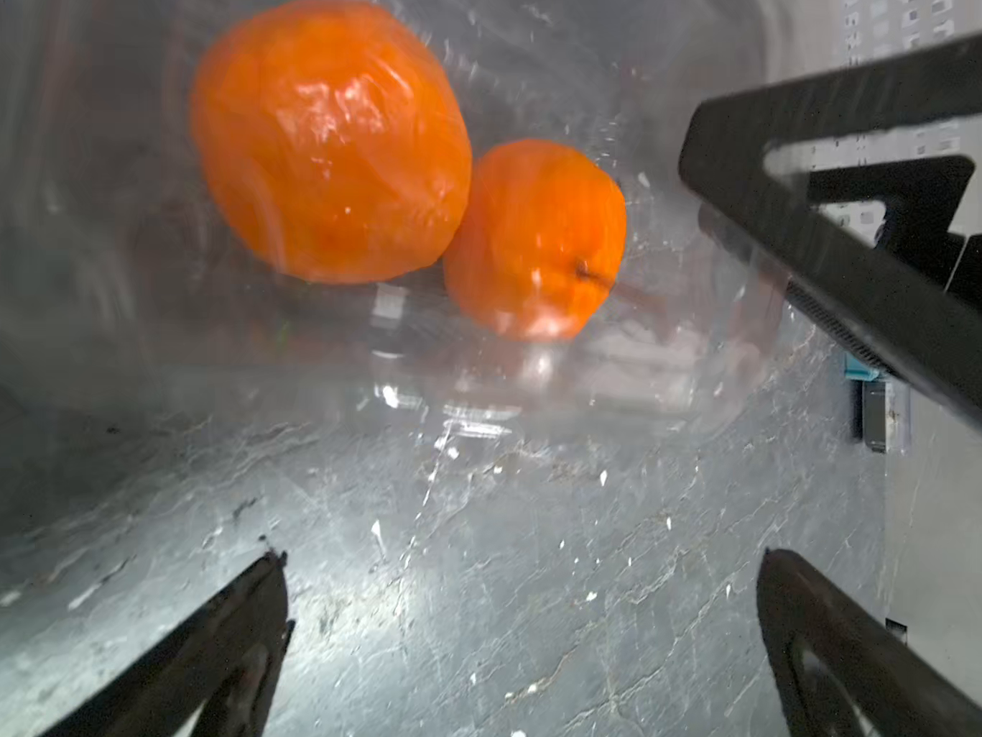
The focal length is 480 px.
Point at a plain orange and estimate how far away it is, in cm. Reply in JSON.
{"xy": [325, 115], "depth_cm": 9.1}
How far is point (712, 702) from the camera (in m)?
0.27
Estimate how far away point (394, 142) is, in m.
0.10
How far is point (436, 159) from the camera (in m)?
0.10
